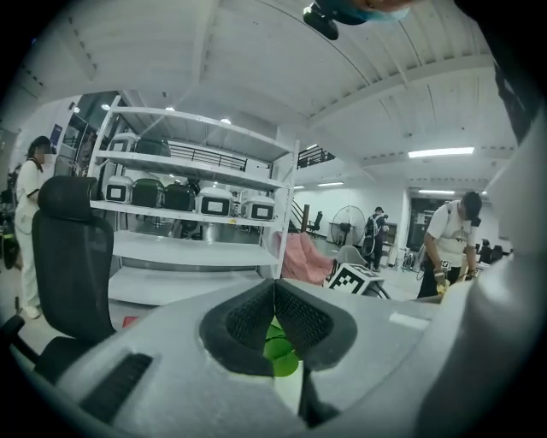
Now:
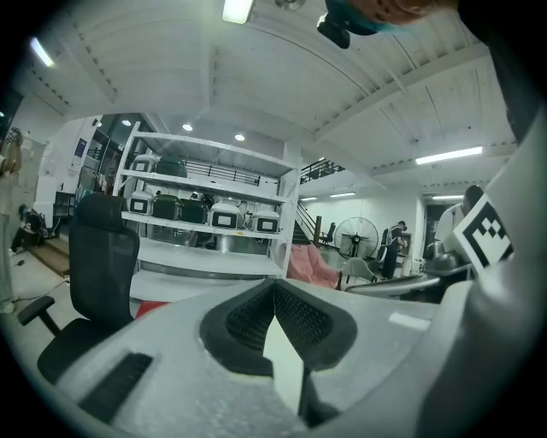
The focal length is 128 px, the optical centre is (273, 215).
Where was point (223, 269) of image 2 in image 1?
[212, 261]
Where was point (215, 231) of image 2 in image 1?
[205, 219]
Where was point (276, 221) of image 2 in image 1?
[272, 207]
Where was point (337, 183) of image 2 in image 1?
[325, 172]
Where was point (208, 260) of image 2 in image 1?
[196, 252]
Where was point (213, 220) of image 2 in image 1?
[202, 206]
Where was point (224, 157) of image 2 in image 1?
[213, 138]
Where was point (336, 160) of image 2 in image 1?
[328, 148]
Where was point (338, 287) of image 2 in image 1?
[331, 275]
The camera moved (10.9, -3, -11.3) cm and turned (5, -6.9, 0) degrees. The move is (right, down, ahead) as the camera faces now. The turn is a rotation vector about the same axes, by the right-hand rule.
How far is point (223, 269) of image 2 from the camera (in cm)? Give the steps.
Match in image 1: (212, 261)
Lens distortion: small
Corrected for the turn = (212, 261) rotated by (-5, 6.9, 0) degrees = (228, 271)
Shift in x = 228 − 223 = 5 px, too small to triangulate
Estimated depth ≈ 121.7 cm
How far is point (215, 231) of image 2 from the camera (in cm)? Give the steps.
Match in image 1: (205, 219)
Lens distortion: small
Corrected for the turn = (205, 219) rotated by (-5, 6.9, 0) degrees = (223, 230)
Shift in x = 223 − 215 = 8 px, too small to triangulate
Estimated depth ≈ 116.3 cm
